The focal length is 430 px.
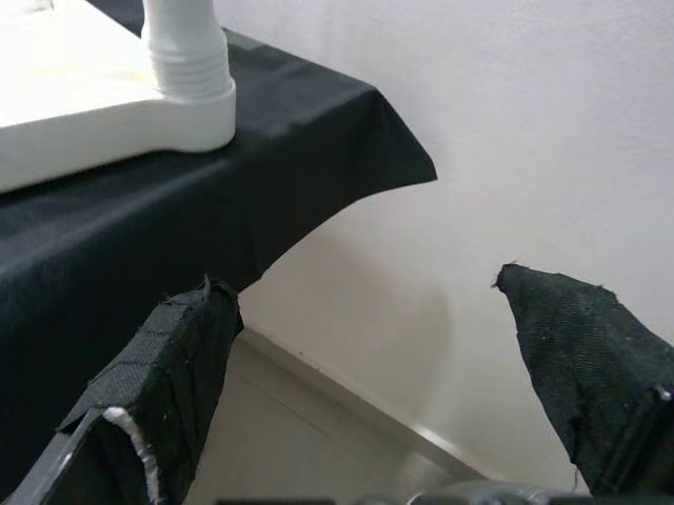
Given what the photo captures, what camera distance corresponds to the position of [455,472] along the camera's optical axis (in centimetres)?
83.7

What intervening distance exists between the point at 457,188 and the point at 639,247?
19.4 centimetres

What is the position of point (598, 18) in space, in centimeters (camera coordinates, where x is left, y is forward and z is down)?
(-21.3, 34.8, -19.5)

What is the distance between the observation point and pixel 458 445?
0.83 m

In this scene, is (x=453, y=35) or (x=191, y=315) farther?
(x=453, y=35)

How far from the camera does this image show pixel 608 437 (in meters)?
0.07

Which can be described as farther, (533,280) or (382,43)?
(382,43)

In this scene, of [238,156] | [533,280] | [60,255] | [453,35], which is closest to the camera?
[533,280]

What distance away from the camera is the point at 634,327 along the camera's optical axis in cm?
7.4

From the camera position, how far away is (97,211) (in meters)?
0.20

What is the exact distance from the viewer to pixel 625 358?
0.07m

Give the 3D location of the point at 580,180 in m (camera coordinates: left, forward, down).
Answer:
(-0.242, 0.426, -0.075)

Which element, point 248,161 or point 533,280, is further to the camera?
point 248,161

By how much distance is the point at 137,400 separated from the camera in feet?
0.20

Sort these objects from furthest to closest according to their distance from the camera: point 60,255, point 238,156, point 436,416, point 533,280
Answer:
point 436,416 → point 238,156 → point 60,255 → point 533,280

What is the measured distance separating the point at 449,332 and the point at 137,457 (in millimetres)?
622

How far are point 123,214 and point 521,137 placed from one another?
15.00 inches

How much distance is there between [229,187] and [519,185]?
337 millimetres

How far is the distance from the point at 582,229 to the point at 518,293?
41.7 cm

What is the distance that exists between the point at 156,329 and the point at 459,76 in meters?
0.43

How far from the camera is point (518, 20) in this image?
376 mm

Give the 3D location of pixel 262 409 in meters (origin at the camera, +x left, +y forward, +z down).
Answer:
(0.155, 0.862, 0.312)

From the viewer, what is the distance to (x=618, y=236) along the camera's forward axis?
0.44 m
